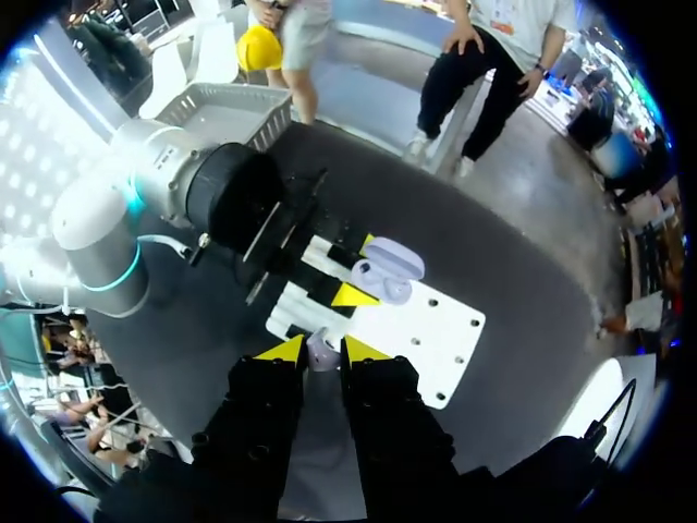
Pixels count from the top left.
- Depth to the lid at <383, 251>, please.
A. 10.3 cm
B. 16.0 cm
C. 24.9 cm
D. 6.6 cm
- B
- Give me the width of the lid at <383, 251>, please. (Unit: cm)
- 2.2 cm
